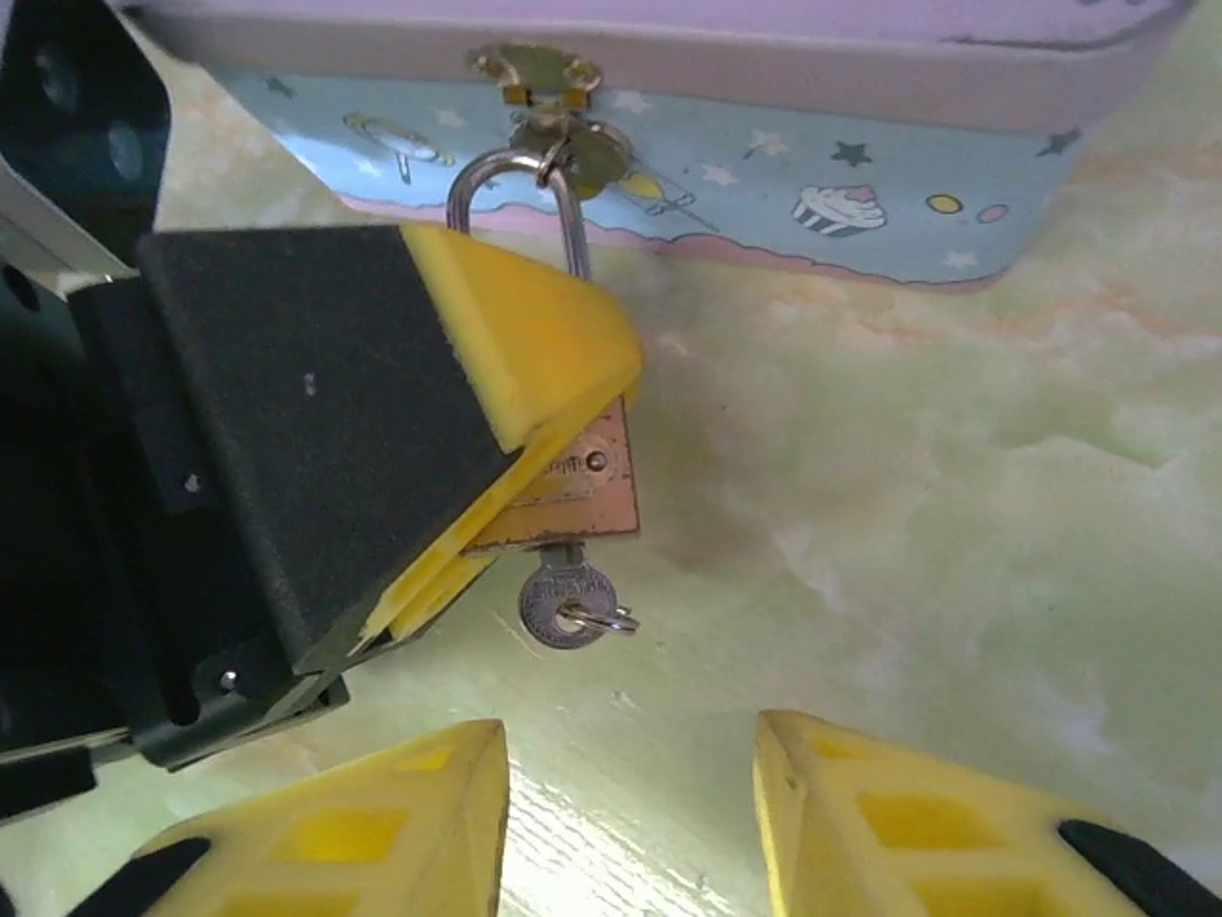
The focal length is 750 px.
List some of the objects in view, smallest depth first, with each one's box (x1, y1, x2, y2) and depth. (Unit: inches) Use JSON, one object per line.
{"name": "pastel blue box", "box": [130, 0, 1193, 288], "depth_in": 4.4}
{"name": "silver key", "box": [519, 543, 638, 650], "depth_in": 4.8}

